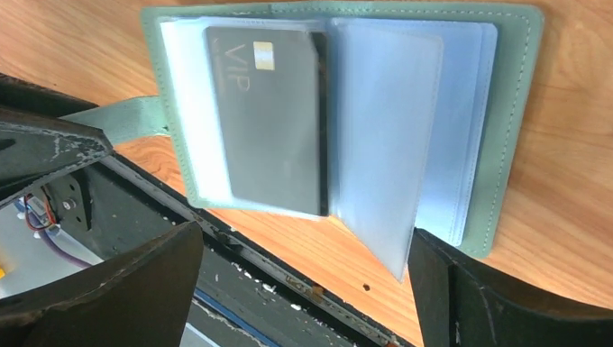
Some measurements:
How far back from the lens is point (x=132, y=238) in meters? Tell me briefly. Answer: The depth of point (x=132, y=238) is 0.334 m.
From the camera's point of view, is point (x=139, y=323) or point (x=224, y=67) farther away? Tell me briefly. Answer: Measured from the camera, the farther of point (x=224, y=67) and point (x=139, y=323) is point (x=224, y=67).
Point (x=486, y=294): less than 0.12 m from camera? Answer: Yes
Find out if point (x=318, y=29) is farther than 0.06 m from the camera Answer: Yes
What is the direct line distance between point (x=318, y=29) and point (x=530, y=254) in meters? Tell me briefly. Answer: The segment joining point (x=318, y=29) and point (x=530, y=254) has a length of 0.130 m.
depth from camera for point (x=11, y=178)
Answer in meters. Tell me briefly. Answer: The depth of point (x=11, y=178) is 0.161 m.
